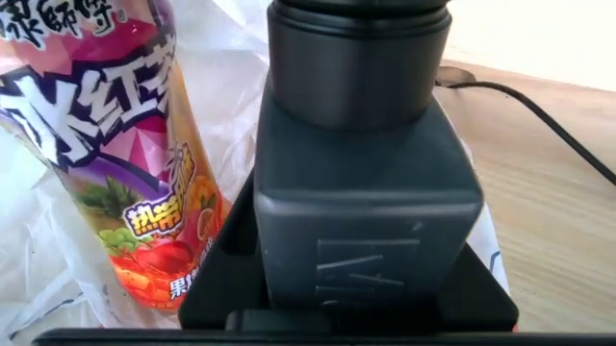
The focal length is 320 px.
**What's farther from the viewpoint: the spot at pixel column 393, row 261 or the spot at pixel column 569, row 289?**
It would be the spot at pixel column 569, row 289.

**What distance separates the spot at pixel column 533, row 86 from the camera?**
That's 277 mm.

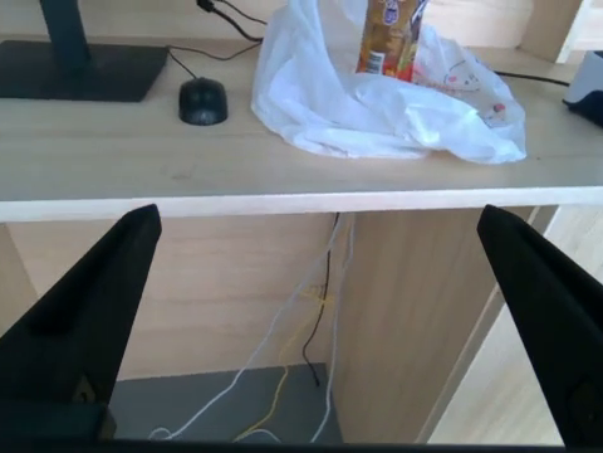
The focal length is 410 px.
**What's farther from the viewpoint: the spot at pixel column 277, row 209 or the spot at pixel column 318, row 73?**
It would be the spot at pixel column 318, row 73.

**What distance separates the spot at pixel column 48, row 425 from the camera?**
That's 61 mm.

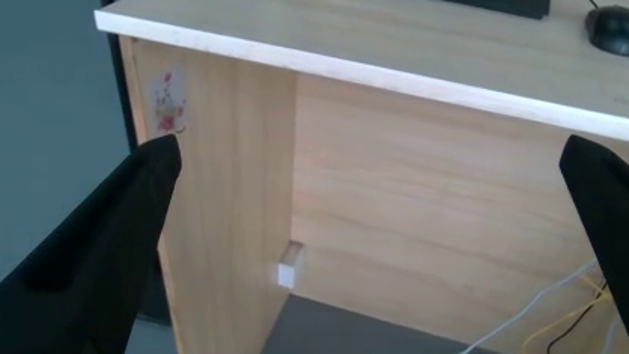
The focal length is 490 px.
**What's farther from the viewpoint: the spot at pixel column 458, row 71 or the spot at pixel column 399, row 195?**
It would be the spot at pixel column 399, row 195.

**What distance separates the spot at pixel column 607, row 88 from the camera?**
That's 388 mm.

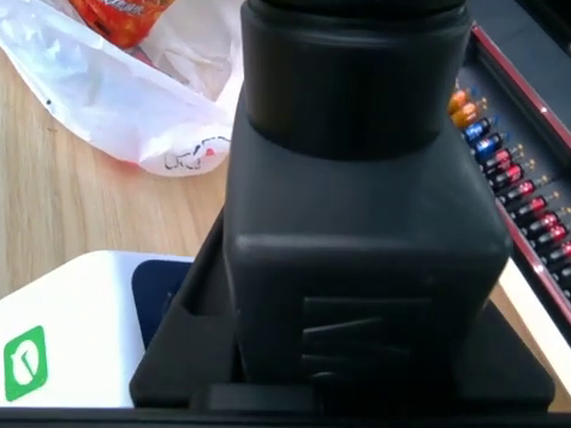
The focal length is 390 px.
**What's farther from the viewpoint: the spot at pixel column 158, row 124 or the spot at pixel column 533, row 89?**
It would be the spot at pixel column 533, row 89.

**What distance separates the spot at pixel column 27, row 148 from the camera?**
That's 187 mm.

